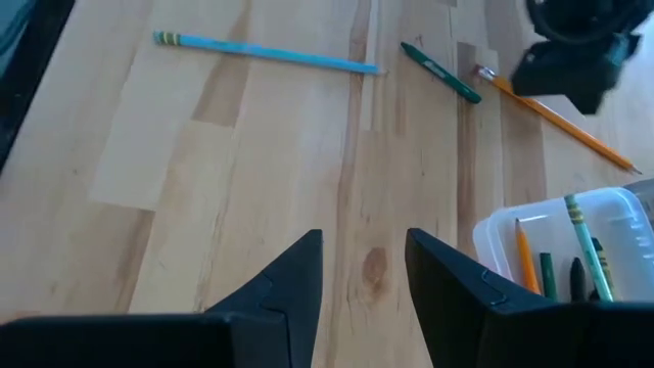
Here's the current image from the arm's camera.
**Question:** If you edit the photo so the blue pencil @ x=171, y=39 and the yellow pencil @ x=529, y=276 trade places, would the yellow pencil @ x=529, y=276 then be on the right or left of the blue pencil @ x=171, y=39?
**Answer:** Left.

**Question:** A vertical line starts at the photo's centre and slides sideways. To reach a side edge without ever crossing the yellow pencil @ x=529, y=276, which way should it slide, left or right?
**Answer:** Left.

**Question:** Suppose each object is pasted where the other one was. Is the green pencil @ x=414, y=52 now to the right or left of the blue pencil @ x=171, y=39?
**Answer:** Left.

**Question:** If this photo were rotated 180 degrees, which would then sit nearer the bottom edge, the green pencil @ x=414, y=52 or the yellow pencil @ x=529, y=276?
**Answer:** The green pencil.

